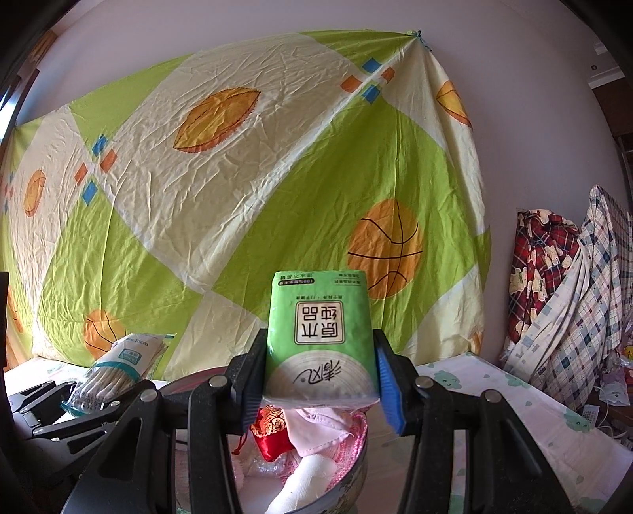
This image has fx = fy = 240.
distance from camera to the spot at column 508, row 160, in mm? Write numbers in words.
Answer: four hundred twenty millimetres
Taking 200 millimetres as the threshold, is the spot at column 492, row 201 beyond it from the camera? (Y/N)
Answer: Y
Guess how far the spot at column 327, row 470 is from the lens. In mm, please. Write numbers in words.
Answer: one hundred fifty-six millimetres
